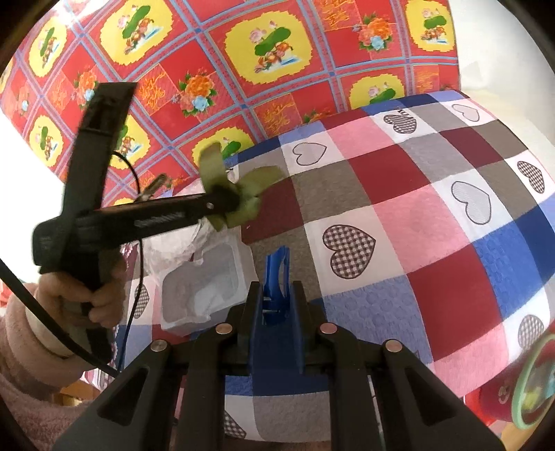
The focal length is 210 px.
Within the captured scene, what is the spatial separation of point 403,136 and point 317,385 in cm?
32.5

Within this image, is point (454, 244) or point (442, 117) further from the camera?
point (442, 117)

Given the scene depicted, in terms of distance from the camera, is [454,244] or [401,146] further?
[401,146]

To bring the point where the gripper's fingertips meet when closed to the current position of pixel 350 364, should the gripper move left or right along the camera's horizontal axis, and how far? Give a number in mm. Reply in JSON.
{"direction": "right", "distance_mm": 21}

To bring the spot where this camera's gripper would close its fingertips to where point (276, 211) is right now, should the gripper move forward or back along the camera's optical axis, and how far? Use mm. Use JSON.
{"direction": "forward", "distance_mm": 117}

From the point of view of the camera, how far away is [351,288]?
6.71 inches

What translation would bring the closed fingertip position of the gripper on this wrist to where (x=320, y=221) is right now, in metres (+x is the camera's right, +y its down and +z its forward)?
(0.042, -0.049, 0.088)

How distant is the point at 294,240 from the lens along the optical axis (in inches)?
8.53

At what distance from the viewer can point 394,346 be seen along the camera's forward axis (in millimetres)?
61

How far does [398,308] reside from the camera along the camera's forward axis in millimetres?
147

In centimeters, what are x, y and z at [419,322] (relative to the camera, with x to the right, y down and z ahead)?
(11.4, 7.2, 13.3)

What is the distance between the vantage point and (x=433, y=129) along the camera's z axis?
0.770ft

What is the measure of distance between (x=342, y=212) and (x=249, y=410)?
0.227m

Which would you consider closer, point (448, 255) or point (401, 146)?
point (448, 255)

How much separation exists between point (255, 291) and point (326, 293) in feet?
0.301

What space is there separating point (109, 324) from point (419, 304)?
0.272 metres

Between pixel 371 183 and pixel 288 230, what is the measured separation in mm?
109

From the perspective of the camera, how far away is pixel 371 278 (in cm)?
16.9

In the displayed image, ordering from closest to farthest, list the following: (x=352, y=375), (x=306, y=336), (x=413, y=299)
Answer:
(x=352, y=375) → (x=306, y=336) → (x=413, y=299)

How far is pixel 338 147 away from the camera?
0.883 ft

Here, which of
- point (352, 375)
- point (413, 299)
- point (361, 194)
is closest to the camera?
point (352, 375)

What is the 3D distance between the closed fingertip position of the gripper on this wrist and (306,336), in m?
0.058

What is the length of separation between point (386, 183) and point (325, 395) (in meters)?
0.226

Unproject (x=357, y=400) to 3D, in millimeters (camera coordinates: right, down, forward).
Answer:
(21, 45, 42)

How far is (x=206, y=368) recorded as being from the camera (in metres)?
0.053

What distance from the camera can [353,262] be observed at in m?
0.183

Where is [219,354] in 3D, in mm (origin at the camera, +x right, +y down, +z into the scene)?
(-20, 42, 63)
